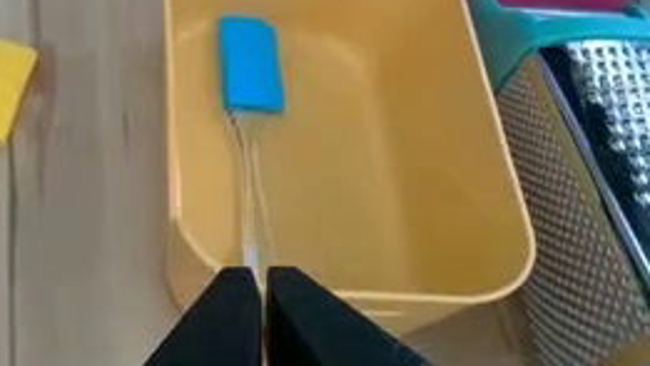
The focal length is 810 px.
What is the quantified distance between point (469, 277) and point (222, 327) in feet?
0.970

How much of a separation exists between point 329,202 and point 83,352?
5.60 inches

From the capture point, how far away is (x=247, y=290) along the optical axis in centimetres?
9.7

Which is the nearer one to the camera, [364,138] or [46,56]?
[46,56]

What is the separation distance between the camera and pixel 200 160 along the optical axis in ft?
1.288

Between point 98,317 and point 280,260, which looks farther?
point 280,260

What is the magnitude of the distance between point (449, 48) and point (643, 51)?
0.091m

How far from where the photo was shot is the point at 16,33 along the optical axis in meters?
0.395

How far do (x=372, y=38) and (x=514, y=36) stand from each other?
0.247 ft

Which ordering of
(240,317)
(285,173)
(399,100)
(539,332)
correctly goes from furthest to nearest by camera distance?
1. (399,100)
2. (285,173)
3. (539,332)
4. (240,317)

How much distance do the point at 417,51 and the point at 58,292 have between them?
0.217 meters

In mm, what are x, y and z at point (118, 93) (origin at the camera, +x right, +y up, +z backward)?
(-104, 45, -399)

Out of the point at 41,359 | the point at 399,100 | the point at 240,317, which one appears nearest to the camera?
the point at 240,317

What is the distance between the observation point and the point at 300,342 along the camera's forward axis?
0.283 ft

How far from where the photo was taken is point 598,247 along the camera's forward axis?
346 mm

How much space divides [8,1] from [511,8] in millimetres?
261

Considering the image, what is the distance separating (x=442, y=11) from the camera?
1.353 ft

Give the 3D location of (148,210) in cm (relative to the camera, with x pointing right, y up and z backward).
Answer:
(-8.2, -1.3, -37.1)

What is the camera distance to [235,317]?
0.088 m

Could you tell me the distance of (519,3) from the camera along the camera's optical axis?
46.7 centimetres

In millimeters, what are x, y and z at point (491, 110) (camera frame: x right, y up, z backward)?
(72, 32, -373)

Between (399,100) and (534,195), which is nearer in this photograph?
(534,195)

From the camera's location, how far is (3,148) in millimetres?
360
